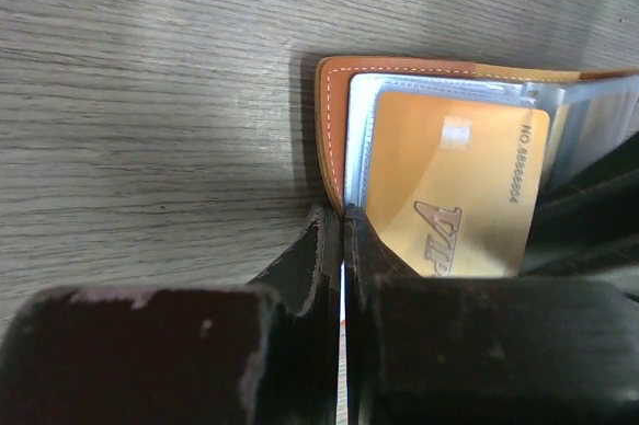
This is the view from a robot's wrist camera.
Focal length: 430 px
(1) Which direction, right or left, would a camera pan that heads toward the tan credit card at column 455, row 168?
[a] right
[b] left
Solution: [a]
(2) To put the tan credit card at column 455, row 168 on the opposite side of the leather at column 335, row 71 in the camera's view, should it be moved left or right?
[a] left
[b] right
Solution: [a]
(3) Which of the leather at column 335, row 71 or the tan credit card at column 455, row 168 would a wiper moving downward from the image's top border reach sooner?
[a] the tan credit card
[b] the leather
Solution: [b]
